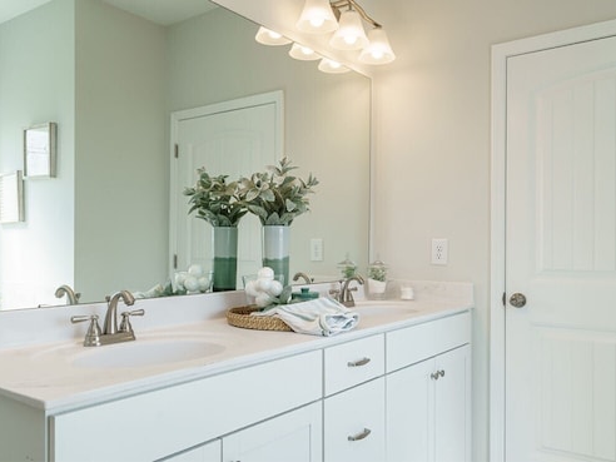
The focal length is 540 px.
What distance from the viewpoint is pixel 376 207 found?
263 centimetres

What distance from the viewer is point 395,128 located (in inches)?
102

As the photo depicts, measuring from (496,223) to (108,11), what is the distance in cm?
164

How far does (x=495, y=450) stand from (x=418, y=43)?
1824 millimetres

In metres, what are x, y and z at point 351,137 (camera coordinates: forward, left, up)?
(2.55, -0.20, 0.44)

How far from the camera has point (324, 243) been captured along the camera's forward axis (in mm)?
2380

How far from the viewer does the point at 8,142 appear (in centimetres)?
135

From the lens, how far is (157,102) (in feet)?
5.68

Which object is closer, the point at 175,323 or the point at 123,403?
the point at 123,403

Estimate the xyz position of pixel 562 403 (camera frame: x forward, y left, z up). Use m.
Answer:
(2.13, -1.00, -0.68)

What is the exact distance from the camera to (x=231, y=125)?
1.96 m

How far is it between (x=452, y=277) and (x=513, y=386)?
20.1 inches

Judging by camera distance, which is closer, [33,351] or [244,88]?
[33,351]

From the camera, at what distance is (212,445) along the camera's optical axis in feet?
3.84

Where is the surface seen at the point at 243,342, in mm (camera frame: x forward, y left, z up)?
(1420, 168, -291)

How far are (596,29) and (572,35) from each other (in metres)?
0.08

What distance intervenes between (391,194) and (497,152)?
1.75 feet

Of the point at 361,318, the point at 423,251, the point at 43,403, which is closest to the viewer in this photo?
the point at 43,403

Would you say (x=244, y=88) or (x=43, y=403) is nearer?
(x=43, y=403)

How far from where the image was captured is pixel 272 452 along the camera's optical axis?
131 centimetres

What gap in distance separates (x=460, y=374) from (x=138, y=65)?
5.53 ft

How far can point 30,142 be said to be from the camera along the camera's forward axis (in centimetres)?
139

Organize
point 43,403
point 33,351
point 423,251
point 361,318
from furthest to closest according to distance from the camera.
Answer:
point 423,251, point 361,318, point 33,351, point 43,403
